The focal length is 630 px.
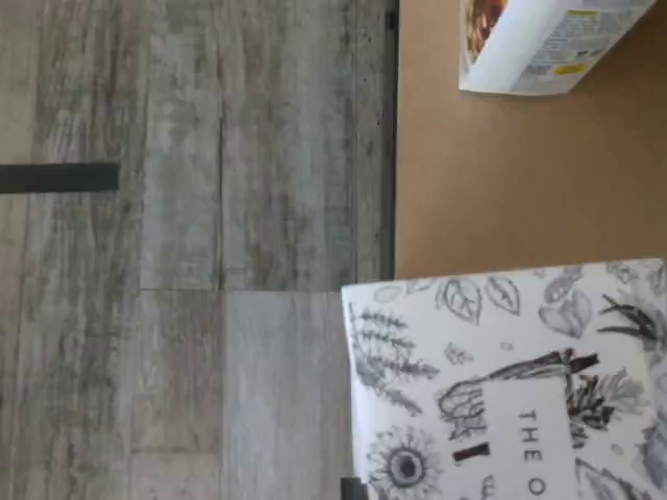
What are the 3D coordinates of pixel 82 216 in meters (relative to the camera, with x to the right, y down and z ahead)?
(-0.163, -0.028, 0.396)

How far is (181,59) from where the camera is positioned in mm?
410

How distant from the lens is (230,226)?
39.8 cm

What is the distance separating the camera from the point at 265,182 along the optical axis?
402 millimetres

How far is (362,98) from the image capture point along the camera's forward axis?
41.1cm

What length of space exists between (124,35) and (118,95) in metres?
0.04

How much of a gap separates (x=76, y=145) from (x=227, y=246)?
0.12 metres

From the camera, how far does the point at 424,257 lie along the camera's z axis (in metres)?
0.33

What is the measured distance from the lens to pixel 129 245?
39.4 cm

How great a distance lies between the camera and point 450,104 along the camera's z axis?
1.094ft

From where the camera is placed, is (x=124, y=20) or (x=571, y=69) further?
(x=124, y=20)

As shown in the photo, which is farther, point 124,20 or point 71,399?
point 124,20

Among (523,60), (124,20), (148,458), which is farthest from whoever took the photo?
(124,20)

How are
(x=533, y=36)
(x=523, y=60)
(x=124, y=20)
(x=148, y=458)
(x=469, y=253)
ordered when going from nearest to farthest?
(x=533, y=36)
(x=523, y=60)
(x=469, y=253)
(x=148, y=458)
(x=124, y=20)

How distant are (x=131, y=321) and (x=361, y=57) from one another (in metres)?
0.22

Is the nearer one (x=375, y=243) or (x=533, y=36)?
(x=533, y=36)

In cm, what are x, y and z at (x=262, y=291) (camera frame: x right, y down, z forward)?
(-5.0, 1.9, 39.4)

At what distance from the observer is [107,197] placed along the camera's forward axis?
39.8 centimetres

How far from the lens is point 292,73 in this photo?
41.2cm

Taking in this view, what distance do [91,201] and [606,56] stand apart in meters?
0.31

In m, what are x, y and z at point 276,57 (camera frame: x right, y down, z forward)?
(-0.043, -0.133, 0.413)

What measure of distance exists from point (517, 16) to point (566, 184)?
0.353 ft

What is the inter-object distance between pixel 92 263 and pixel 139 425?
104mm
